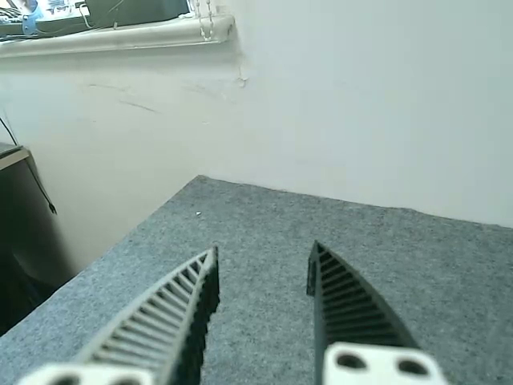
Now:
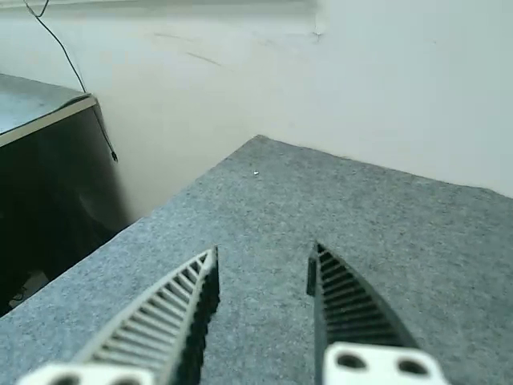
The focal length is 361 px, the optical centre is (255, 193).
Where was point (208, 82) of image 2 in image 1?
[145, 128]
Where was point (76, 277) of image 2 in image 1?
[12, 343]
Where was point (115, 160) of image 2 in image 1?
[54, 212]
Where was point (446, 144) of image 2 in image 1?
[368, 172]
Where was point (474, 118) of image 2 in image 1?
[387, 147]
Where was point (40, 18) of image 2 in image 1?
out of view
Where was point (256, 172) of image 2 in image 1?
[198, 212]
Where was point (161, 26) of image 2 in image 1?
[93, 77]
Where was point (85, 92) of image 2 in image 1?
[16, 145]
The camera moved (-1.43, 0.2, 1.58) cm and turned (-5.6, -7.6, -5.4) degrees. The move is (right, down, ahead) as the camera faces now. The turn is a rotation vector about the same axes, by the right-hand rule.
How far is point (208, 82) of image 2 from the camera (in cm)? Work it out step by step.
In image 1: (145, 128)
Lens distortion: small
With the camera's turn undone = (145, 128) rotated by (5.6, 7.6, 5.4) degrees = (202, 85)
Disparity in x = 202 - 208 = -6 px, too small to triangulate
Estimated depth ≈ 68.0 cm
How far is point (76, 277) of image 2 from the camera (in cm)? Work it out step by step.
In image 1: (12, 343)
Lens distortion: small
With the camera's turn undone = (12, 343) rotated by (5.6, 7.6, 5.4) degrees = (72, 275)
Disparity in x = 72 - 76 = -4 px, too small to triangulate
Estimated depth ≈ 43.4 cm
